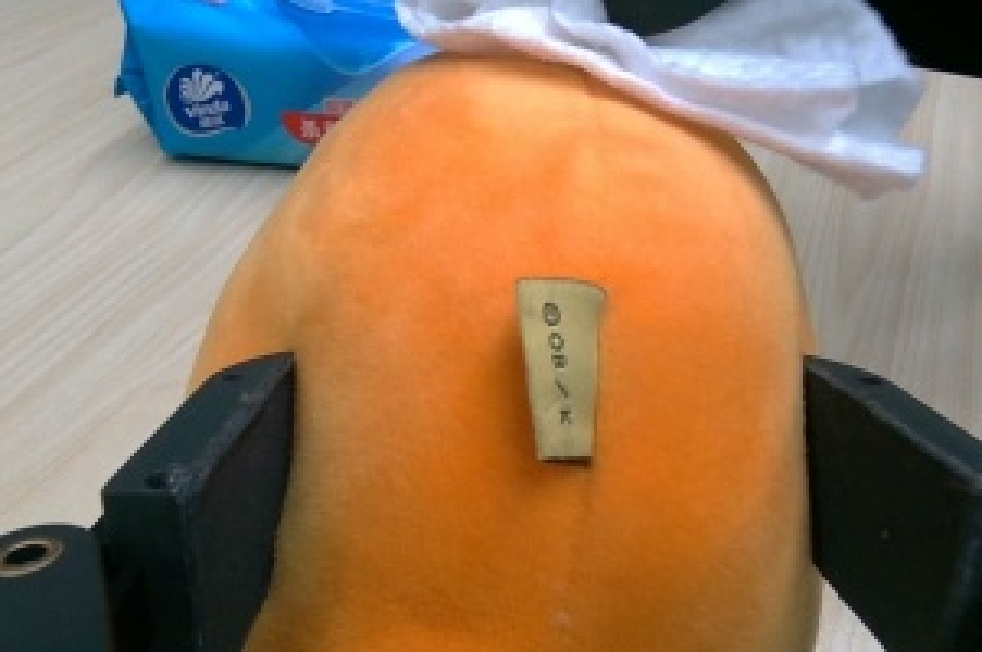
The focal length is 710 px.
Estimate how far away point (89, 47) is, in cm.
38.8
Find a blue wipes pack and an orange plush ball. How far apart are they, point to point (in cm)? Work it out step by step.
Blue wipes pack: at (262, 37), depth ≈ 26.0 cm
Orange plush ball: at (520, 598), depth ≈ 7.1 cm
Offset in the image plane ≈ 16.4 cm
Depth offset = 26.0 - 7.1 = 18.9 cm
Distance = √(offset in the image plane² + depth offset²) = √(16.4² + 18.9²) = 25.0 cm
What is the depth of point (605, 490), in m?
0.07
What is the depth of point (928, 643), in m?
0.07
